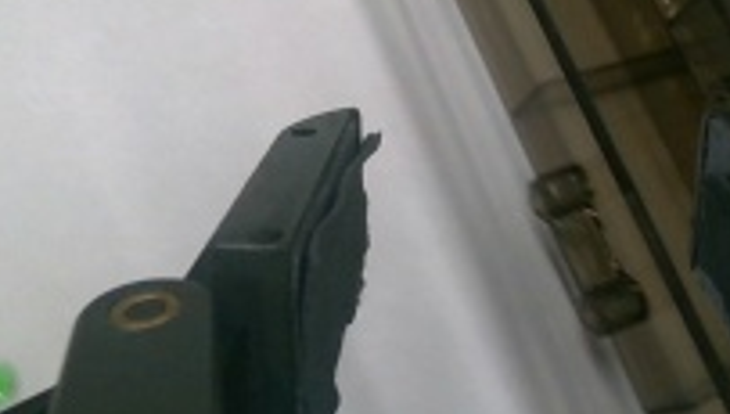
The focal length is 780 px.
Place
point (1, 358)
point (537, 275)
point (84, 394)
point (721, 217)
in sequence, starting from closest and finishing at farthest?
1. point (84, 394)
2. point (721, 217)
3. point (1, 358)
4. point (537, 275)

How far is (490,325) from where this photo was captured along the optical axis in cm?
16.7

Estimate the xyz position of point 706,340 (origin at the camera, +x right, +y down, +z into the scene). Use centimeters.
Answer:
(6.3, 2.5, 14.1)

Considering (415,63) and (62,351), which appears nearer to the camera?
(62,351)

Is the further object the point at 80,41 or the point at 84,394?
the point at 80,41

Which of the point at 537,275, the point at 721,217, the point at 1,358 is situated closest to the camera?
the point at 721,217

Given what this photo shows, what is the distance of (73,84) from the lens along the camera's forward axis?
16.5 cm

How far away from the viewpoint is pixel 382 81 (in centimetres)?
18.0

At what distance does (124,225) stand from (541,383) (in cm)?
9.0

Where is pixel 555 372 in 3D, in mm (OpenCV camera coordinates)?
(41, 35, 167)

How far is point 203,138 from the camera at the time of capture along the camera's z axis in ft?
0.55

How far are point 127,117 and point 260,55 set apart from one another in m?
0.03

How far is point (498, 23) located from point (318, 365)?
0.13 metres

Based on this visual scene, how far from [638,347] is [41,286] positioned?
116 millimetres

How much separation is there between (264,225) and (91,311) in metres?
0.02

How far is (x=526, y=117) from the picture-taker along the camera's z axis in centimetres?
18.1

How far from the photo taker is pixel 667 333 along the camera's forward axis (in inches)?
6.07

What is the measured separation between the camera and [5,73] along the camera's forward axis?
163mm

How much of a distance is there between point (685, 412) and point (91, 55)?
0.14 metres

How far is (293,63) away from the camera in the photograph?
0.579ft

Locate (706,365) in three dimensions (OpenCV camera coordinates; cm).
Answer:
(6.3, 2.9, 14.1)

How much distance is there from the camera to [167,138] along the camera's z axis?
0.17 metres
